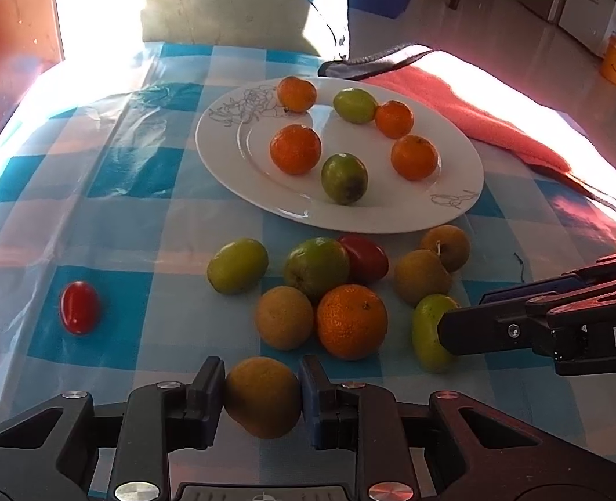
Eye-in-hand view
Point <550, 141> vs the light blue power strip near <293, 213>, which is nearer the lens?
Not in frame
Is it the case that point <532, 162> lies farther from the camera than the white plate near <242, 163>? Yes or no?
Yes
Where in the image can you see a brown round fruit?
<263, 405>
